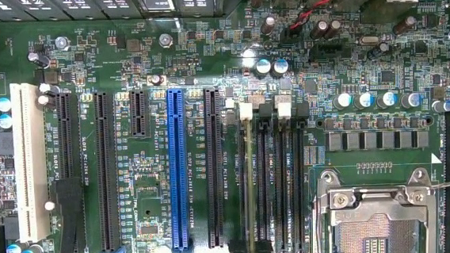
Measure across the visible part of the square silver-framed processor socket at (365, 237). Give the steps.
True span: about 7.6 cm
Opposite edges: (314, 237), (436, 237)
Span in pixels = 436 - 314 = 122 px
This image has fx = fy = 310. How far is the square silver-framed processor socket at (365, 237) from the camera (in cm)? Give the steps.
Distance from the camera = focal length * true span / span in pixels = 310 * 7.6 / 122 = 19.3 cm
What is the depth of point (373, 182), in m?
0.19
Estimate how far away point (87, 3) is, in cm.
15.8
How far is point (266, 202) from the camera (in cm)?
18.4
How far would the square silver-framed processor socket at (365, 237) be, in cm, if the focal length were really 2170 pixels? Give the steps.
Distance from the camera = focal length * true span / span in pixels = 2170 * 7.6 / 122 = 135.2 cm
